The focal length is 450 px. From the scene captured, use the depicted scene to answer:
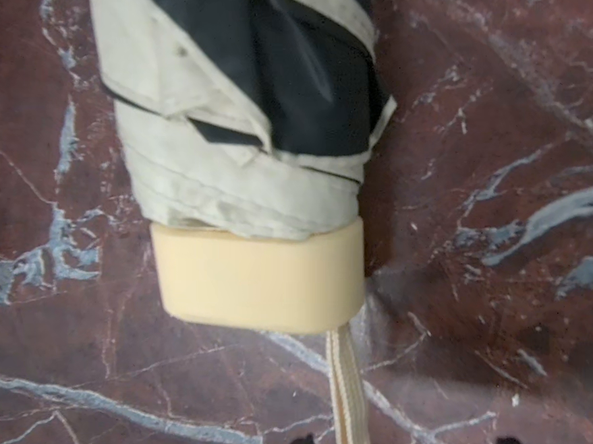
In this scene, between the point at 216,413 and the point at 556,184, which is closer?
the point at 556,184

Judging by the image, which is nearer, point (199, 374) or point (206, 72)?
point (206, 72)

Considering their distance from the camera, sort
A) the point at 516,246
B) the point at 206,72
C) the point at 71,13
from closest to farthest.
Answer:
1. the point at 206,72
2. the point at 516,246
3. the point at 71,13

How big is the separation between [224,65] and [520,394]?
111mm

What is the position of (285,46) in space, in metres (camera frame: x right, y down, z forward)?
(-0.001, -0.031, 0.087)

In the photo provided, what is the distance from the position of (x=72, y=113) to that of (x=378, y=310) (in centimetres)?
10.7

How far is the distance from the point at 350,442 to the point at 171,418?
69 mm

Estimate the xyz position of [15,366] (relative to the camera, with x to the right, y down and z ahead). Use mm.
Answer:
(-94, 47, 188)

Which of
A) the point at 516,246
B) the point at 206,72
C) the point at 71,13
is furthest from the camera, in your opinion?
the point at 71,13

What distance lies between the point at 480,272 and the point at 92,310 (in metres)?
0.126

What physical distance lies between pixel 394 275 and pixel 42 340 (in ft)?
0.410

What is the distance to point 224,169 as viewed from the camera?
0.321 ft

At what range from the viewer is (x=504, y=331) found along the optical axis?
0.119m

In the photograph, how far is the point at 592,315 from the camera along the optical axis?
10.9 centimetres

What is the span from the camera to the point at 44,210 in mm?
167

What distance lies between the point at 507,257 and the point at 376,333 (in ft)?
0.144

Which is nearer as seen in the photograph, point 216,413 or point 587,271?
point 587,271

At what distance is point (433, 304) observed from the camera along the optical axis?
125 mm

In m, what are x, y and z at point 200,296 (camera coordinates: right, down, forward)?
(-0.021, 0.016, 0.116)

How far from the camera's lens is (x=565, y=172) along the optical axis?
0.104 m

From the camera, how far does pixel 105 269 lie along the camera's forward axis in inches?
6.46

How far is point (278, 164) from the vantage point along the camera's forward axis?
0.312 ft

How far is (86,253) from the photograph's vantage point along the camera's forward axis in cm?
16.5
